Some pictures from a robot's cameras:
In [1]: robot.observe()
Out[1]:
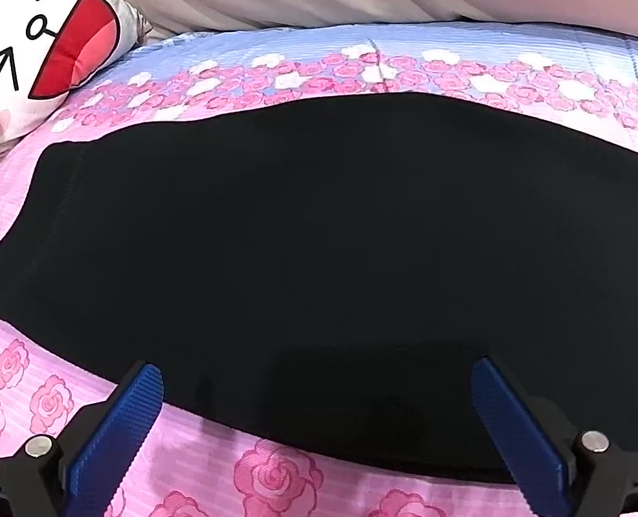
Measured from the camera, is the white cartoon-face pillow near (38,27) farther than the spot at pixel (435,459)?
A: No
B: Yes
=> B
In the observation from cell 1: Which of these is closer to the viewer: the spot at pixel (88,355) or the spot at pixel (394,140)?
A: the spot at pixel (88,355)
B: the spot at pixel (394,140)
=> A
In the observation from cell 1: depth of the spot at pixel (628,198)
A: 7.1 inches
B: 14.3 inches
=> A
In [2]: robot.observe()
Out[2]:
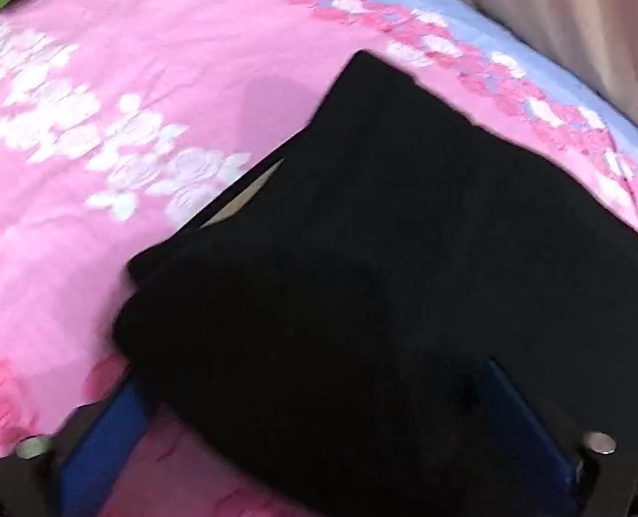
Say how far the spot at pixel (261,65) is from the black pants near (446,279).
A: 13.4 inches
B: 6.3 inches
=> B
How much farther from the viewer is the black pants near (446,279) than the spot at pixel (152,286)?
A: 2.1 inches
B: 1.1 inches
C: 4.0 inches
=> B
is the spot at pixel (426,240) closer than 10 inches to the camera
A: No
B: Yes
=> B
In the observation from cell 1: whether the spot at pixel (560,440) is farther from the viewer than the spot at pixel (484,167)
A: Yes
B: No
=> B
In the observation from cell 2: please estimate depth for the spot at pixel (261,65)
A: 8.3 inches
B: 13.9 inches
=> A
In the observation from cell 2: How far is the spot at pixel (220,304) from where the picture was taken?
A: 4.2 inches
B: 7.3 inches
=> A
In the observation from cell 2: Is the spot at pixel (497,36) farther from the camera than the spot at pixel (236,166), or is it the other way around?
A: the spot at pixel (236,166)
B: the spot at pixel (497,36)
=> B
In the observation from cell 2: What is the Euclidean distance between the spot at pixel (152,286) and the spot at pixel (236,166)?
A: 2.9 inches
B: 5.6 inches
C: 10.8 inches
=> A
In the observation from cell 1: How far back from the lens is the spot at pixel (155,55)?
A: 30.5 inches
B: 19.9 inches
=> B
